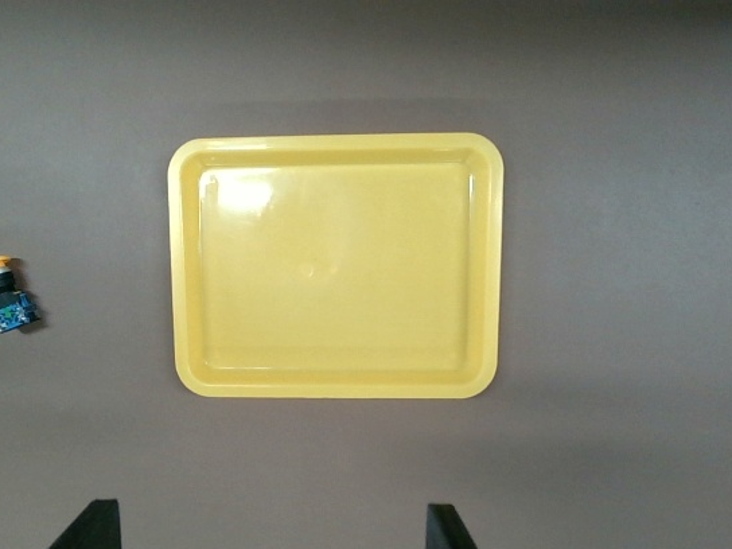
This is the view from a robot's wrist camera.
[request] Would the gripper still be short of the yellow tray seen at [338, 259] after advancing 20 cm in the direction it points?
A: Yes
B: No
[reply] A: Yes
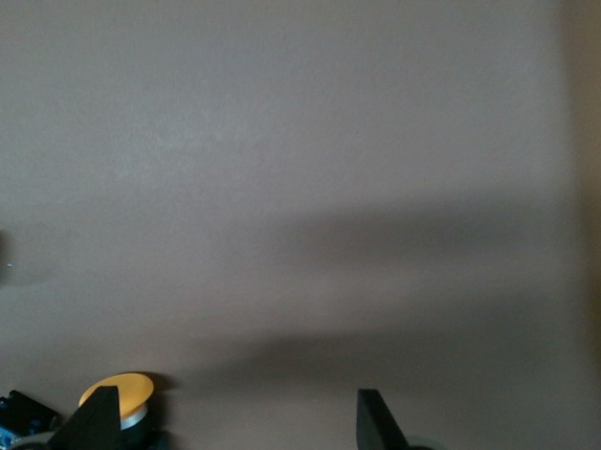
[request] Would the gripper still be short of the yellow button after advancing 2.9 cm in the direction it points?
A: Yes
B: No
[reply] A: Yes
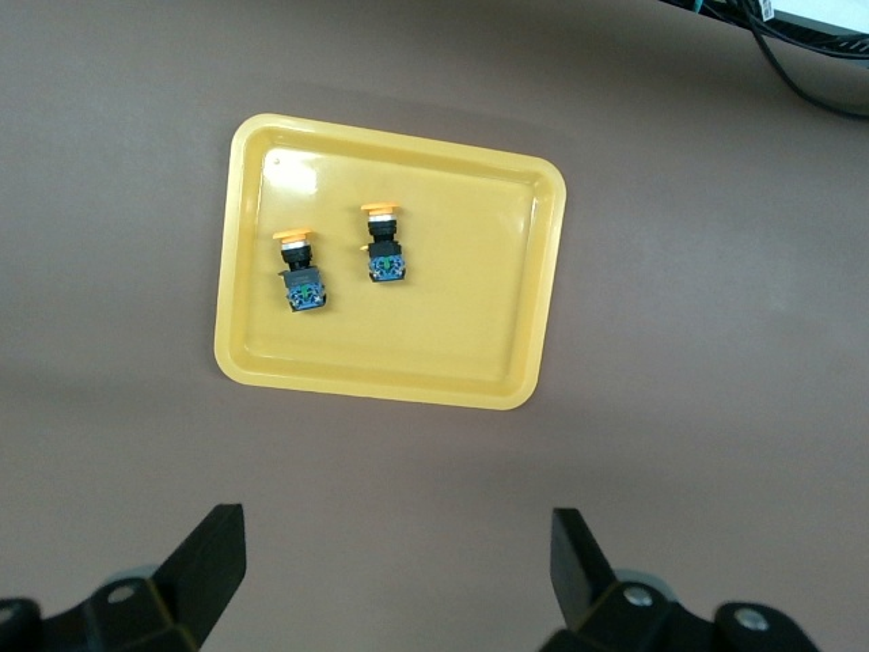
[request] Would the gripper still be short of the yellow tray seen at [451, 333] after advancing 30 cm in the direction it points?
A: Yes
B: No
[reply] A: Yes
